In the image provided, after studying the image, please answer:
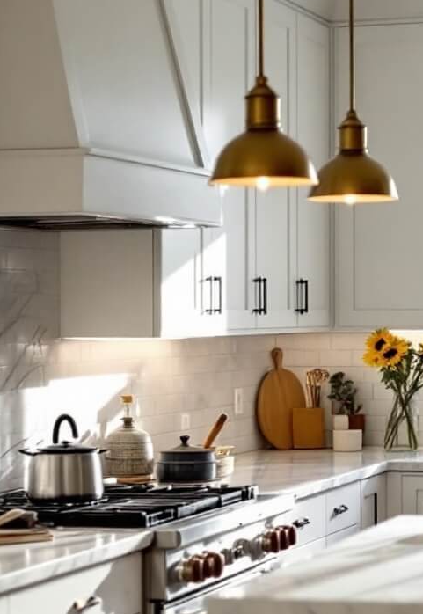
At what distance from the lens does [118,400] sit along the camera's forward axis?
5.36 m

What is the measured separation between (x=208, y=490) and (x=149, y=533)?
0.69m

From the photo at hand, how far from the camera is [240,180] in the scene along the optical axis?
10.7 ft

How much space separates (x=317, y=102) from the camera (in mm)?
6456

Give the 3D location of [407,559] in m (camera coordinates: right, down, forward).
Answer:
(0.42, 0.54, 3.39)

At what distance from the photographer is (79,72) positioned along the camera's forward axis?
411cm

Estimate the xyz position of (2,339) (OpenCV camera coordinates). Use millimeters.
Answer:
(-598, 92, 4612)

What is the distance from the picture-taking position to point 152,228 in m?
4.85

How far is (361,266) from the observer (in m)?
6.59

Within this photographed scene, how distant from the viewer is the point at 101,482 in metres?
4.41

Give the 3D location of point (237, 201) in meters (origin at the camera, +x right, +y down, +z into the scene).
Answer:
(0.09, -0.37, 5.65)

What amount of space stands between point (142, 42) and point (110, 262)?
720mm

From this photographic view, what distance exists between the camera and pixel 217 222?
4887mm

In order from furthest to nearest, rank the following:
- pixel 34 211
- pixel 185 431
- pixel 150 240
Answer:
pixel 185 431 → pixel 150 240 → pixel 34 211

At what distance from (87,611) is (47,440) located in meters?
1.26

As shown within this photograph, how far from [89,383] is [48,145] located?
4.26ft

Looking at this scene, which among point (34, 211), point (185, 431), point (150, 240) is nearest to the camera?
point (34, 211)

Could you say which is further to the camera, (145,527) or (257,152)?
(145,527)

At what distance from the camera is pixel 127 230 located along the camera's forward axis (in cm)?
490

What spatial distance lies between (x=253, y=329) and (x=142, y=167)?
1471mm

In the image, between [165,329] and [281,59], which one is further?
[281,59]

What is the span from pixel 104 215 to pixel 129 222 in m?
0.49

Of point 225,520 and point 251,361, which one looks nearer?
point 225,520
